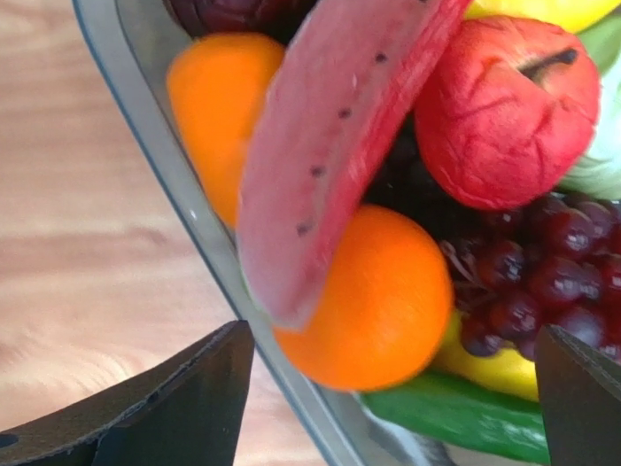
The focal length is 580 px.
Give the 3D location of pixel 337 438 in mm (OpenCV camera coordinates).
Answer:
(13, 94, 258)

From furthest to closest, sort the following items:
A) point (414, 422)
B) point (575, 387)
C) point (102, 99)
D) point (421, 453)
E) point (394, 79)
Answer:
point (102, 99), point (421, 453), point (414, 422), point (394, 79), point (575, 387)

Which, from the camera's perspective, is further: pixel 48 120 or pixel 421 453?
pixel 48 120

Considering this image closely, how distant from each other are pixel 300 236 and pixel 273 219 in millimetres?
15

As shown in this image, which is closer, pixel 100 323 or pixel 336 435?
pixel 336 435

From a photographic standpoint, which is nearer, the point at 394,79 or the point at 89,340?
the point at 394,79

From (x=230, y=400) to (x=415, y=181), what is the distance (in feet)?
0.453

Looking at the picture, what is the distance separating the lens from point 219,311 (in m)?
0.328

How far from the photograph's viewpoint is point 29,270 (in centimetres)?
32.3

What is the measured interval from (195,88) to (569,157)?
14.1cm

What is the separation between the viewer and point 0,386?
32.8cm

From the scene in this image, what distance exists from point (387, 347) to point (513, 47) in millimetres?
114

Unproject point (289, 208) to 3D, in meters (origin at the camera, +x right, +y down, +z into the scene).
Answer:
(-0.006, -0.007, 0.175)

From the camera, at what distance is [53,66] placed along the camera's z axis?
0.315 meters

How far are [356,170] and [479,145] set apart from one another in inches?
1.82

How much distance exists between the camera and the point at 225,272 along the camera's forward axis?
24.3cm

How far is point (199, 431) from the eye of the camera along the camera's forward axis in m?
0.112

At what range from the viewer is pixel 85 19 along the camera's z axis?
236mm

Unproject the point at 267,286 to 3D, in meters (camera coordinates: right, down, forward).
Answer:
(-0.012, 0.016, 0.169)

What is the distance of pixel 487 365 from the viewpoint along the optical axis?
0.258 meters

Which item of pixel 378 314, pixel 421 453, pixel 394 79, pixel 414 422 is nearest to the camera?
pixel 394 79

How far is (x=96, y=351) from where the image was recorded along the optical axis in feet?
1.076

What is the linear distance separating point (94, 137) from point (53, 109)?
0.023 m
